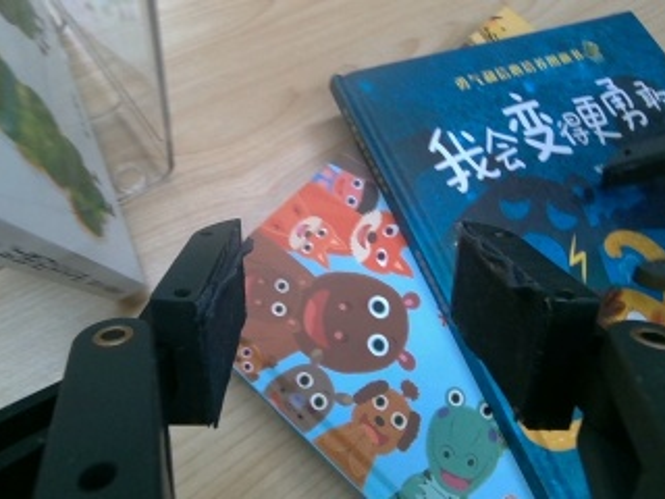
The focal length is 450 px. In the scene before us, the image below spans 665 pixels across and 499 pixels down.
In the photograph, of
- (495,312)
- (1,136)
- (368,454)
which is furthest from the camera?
(368,454)

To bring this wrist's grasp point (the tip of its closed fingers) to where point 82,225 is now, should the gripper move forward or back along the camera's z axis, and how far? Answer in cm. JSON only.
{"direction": "forward", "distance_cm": 3.1}

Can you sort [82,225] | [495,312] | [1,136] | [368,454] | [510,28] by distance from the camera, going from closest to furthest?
[495,312] < [1,136] < [82,225] < [368,454] < [510,28]

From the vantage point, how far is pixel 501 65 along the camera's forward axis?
25.1 centimetres

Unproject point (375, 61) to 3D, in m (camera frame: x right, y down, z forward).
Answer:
(0.025, -0.112, 0.269)

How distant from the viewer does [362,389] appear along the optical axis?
0.584 ft

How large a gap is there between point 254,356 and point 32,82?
128 millimetres

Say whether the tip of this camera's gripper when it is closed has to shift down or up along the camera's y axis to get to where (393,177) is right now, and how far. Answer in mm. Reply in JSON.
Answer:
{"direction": "up", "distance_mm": 35}

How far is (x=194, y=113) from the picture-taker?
227mm

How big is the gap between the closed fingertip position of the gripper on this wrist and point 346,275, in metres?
0.082

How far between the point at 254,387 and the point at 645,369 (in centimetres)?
13.4

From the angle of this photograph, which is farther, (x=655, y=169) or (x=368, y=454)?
(x=655, y=169)

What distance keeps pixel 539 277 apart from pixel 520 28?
0.834 feet

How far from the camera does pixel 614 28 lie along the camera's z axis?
0.287m

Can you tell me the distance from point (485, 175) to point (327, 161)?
0.078m

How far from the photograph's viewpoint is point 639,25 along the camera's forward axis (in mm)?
294

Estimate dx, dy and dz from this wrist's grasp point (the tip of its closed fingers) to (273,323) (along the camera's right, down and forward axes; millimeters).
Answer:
(-27, 27, 67)

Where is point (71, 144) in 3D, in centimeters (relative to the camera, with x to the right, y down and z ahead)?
(-10.0, -4.0, 16.6)

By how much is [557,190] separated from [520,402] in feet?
0.574

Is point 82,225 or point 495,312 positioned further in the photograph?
point 82,225

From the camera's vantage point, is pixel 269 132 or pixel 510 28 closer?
pixel 269 132

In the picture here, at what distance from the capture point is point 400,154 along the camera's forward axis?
0.213 metres

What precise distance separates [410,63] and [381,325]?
13.7 cm

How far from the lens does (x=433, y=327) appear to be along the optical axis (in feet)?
0.638

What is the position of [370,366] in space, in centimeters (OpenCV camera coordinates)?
(1.5, 4.7, 18.2)

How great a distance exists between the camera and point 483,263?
0.092 m

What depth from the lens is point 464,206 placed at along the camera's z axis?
0.691ft
